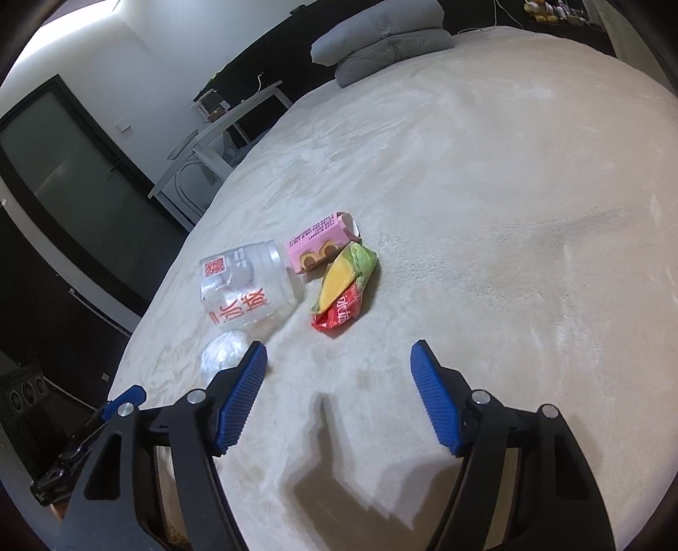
Measured from the camera, the surface at (x=303, y=399) is 16.7cm away.
Taking the surface at (x=394, y=262) as the reference, the surface at (x=307, y=65) is farther away by 107.7cm.
The estimated distance from the surface at (x=387, y=289) to the surface at (x=307, y=65) is 180.7cm.
The z-distance from the camera to the surface at (x=306, y=377) is 17.8cm.
The Euclidean distance from the surface at (x=222, y=285) to the surface at (x=394, y=262) measures 13.7cm.
Between the surface at (x=303, y=399) and the surface at (x=226, y=270), the distance is 11.7cm.
The distance between the lens and the surface at (x=222, y=285) is 19.7cm.
